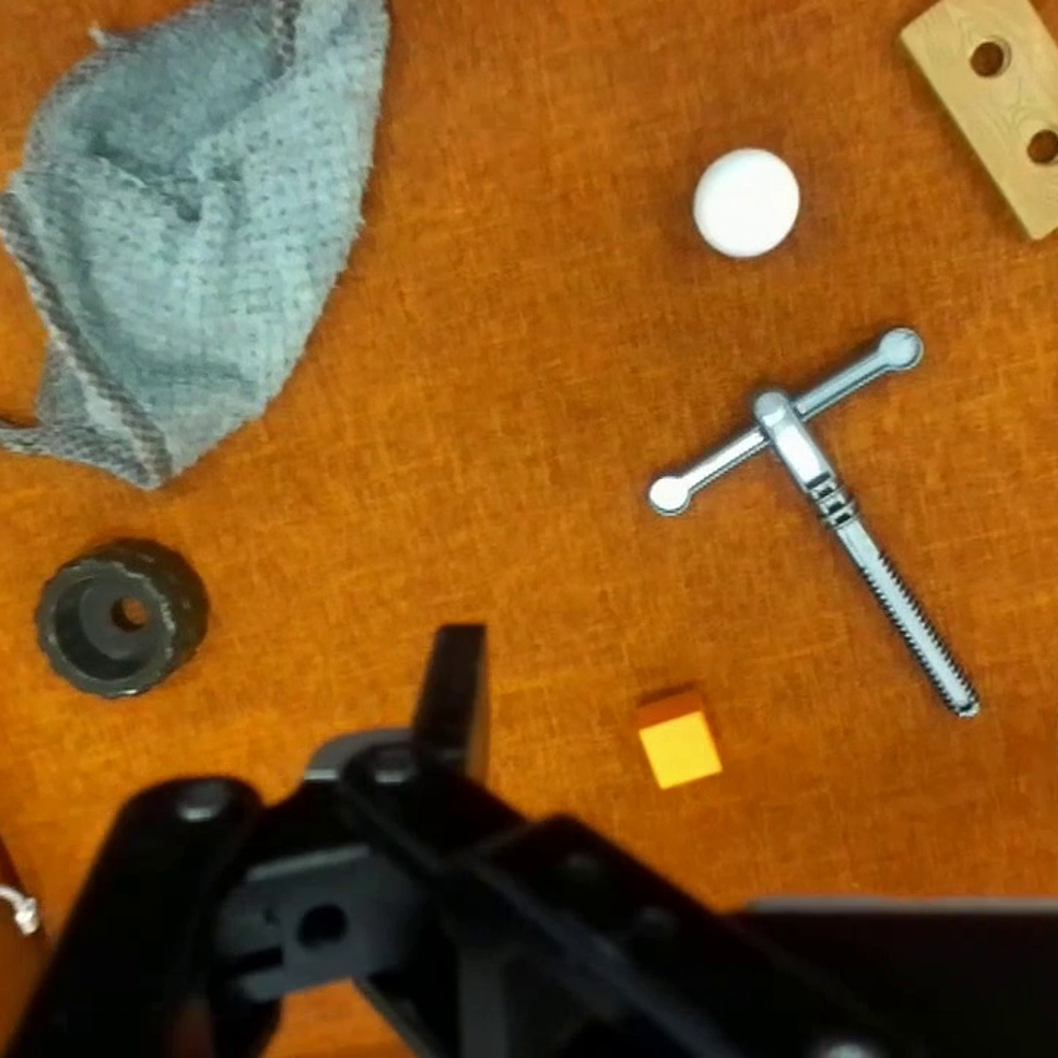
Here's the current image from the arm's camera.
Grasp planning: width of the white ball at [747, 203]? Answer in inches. Something like 1.4 in.
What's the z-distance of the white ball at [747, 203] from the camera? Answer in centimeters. Roughly 35.5 cm.
